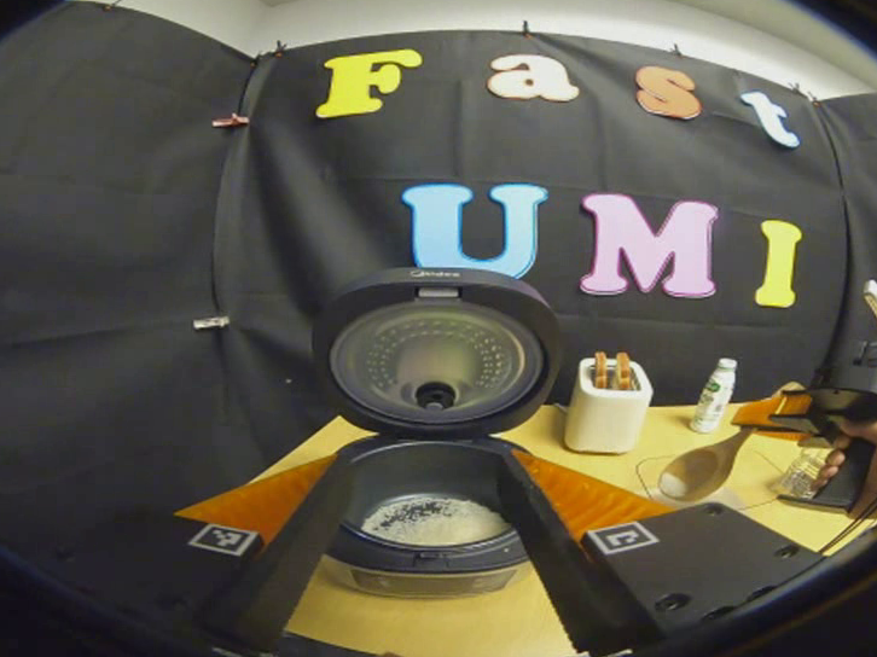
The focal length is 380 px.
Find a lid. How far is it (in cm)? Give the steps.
Position in the image: (431, 338)
Edges: (313, 350), (559, 356)
Apparent span = sqrt((559 - 313)^2 + (356 - 350)^2) = 246 px
Actual span: about 24.0 cm
Distance from the camera = focal length * actual span / apparent span = 380 * 24.0 / 246 = 37.1 cm
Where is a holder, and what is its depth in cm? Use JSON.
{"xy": [603, 423], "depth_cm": 59.5}
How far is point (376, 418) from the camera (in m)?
0.430
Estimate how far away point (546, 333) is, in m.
0.331
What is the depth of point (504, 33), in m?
0.802
